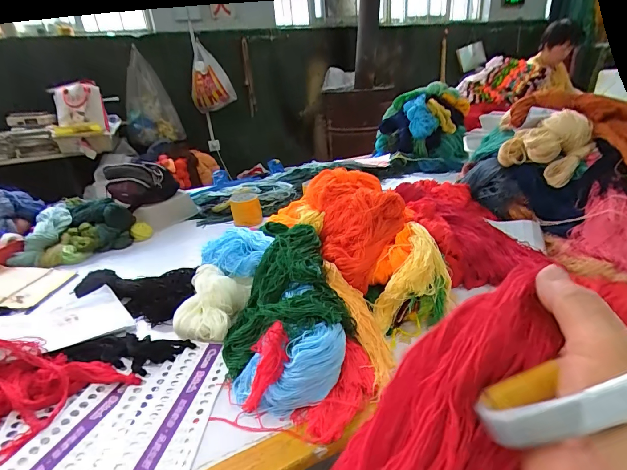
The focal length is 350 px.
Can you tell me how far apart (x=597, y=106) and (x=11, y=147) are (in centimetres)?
272.6

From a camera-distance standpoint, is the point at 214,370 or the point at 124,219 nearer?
the point at 214,370

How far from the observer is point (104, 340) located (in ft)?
1.888

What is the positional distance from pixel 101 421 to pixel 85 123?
221.1 cm

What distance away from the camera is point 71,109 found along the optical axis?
7.125 ft

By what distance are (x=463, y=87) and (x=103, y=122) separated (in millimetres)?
2081

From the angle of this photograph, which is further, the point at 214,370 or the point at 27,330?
the point at 27,330

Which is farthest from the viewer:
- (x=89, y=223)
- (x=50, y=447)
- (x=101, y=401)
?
(x=89, y=223)

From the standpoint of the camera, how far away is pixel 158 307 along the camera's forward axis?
0.661m

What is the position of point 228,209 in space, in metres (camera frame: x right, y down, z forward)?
(-0.262, -0.077, 1.085)

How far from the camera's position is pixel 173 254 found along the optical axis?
3.161 feet

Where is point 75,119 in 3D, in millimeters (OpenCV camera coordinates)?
(-1446, -705, 2148)

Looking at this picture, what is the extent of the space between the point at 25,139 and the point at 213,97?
3.874 feet

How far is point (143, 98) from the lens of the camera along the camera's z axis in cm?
252.7

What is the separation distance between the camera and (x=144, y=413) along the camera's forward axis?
0.464 metres

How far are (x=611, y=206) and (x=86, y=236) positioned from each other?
3.923 feet

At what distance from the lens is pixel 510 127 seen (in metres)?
0.861

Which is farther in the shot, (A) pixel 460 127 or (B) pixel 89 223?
(A) pixel 460 127

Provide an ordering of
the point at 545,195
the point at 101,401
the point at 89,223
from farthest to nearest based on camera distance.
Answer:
the point at 89,223 → the point at 545,195 → the point at 101,401

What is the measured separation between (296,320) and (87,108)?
2.296 metres

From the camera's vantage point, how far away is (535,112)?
78.5cm

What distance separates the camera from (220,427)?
1.442 ft

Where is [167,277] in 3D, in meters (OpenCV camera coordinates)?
(-0.286, 0.083, 0.692)
